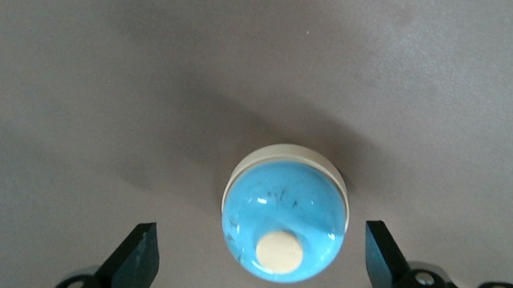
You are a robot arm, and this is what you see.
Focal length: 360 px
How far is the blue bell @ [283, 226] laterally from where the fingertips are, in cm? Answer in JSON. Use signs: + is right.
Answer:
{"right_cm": 1.0}
